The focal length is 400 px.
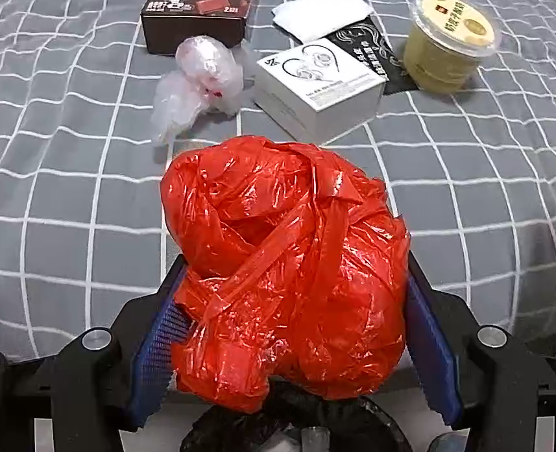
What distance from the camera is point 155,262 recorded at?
234 mm

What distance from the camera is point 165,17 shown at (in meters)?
0.282

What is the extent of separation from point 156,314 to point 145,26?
11.30 inches

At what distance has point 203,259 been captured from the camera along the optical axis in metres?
0.100

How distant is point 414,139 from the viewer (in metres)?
0.290

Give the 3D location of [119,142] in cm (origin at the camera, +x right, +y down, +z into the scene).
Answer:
(-11.5, -5.7, 26.7)

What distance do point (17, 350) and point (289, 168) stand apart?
0.252 m

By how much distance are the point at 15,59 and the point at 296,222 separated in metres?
0.366

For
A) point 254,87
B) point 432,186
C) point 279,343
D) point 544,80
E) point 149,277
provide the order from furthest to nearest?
point 544,80, point 254,87, point 432,186, point 149,277, point 279,343

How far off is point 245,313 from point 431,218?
20.2cm

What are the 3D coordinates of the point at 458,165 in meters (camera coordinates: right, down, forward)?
(0.137, -0.043, 0.279)

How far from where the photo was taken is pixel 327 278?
9.3 cm

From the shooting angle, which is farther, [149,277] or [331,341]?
[149,277]

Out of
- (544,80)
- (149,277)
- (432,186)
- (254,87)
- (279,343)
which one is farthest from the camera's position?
(544,80)

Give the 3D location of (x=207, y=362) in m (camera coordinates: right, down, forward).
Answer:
(-0.016, 0.031, 0.085)

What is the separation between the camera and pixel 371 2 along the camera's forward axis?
0.393 meters

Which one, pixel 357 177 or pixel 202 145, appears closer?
pixel 357 177

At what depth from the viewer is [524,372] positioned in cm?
6.4

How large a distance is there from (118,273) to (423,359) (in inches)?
7.61

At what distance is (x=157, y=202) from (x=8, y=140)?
145 millimetres

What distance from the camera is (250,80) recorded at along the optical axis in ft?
1.034

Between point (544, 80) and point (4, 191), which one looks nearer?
point (4, 191)

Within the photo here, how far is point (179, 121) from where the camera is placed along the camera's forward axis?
0.255 m
